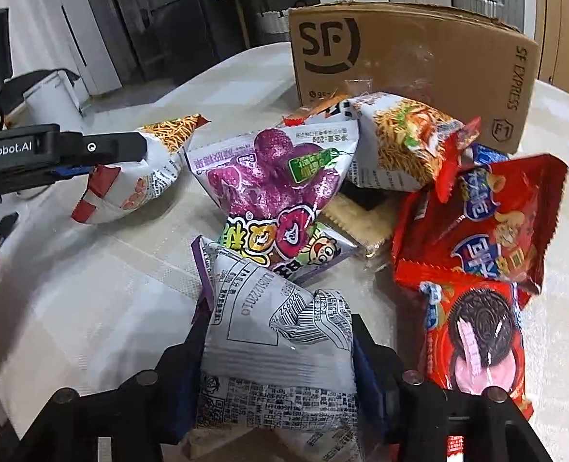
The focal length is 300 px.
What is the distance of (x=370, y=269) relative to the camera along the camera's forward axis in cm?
16.7

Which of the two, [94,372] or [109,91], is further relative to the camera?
[109,91]

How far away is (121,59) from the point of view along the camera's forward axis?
7.684 feet

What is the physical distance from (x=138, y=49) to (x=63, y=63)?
1.318 m

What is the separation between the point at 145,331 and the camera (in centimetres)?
16.1

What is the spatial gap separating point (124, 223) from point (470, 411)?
0.882 feet

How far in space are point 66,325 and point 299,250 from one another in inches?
7.21

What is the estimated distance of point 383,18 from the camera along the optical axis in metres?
0.181

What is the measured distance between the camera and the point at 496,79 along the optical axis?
16.5 cm

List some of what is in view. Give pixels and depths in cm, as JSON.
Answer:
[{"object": "cardboard box", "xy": [409, 58], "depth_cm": 19.7}, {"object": "silver-backed packet", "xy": [275, 348], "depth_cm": 9.1}]

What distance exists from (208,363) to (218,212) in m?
0.152

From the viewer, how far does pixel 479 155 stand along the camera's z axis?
0.180 metres

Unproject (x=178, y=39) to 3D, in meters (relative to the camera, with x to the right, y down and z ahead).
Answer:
(-0.836, -1.553, 1.906)

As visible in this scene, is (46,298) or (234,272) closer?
(234,272)

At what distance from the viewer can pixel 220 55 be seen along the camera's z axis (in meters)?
1.878

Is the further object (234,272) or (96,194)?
(96,194)

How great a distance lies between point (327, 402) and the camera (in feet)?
0.268

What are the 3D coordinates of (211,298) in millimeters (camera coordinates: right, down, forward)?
(-27, 25, 104)
